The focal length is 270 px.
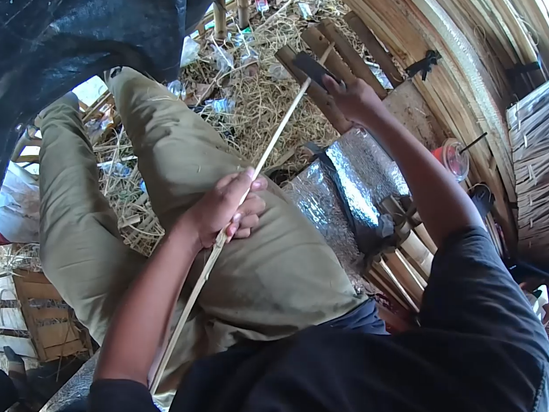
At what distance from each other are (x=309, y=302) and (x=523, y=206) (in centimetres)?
64.3

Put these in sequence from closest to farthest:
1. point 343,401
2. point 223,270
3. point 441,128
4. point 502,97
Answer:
point 343,401
point 223,270
point 502,97
point 441,128

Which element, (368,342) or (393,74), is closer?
(368,342)

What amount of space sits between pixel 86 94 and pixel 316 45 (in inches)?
45.82

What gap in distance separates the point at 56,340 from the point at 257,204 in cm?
103.0

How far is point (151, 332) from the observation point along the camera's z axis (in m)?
0.30

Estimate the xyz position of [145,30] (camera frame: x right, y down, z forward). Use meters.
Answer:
(-0.203, -0.283, 0.331)

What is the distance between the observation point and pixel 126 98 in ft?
1.56

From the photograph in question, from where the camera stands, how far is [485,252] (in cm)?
26.4

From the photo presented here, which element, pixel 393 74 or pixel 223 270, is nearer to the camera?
pixel 223 270

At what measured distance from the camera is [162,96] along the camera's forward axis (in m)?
0.47

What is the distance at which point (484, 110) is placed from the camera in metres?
0.47

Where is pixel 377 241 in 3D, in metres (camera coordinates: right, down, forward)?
(0.231, 0.078, 0.577)

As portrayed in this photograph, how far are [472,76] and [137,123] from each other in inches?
28.05

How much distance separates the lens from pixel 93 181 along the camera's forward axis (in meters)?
0.50

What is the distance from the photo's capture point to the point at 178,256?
1.134 feet

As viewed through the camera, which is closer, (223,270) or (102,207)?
(223,270)

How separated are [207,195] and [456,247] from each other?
0.36m

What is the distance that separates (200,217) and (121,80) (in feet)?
1.40

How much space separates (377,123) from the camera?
1.346 ft

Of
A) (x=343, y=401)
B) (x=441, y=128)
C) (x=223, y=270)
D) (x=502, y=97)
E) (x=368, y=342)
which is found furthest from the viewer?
(x=441, y=128)

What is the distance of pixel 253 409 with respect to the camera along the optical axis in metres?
0.21

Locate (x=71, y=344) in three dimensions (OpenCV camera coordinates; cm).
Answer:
(-86.6, 58.6, 80.0)
